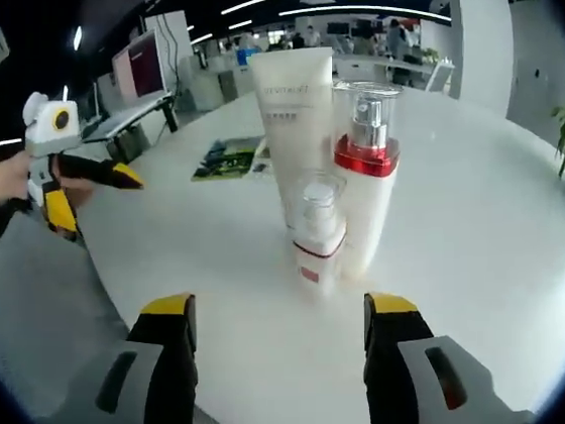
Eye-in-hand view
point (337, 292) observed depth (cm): 18.6
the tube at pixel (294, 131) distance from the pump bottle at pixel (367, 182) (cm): 5.9
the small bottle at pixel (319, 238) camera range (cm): 11.8
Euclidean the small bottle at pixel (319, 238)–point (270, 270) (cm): 11.1
